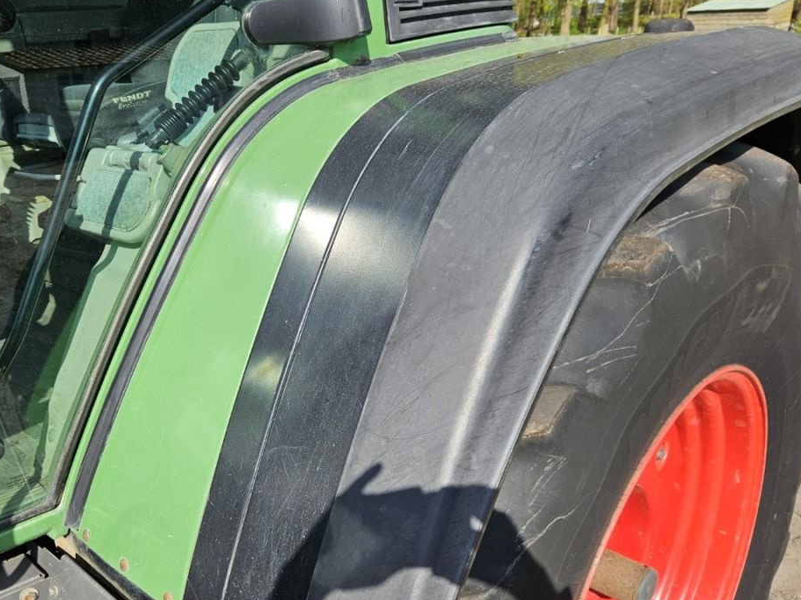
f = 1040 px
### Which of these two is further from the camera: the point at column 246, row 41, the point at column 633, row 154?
The point at column 246, row 41.

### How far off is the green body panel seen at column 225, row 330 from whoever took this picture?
Approximately 1.61 m.

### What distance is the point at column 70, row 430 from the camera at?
Approximately 1.74 m.

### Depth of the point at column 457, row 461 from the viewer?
Approximately 1.34 m.

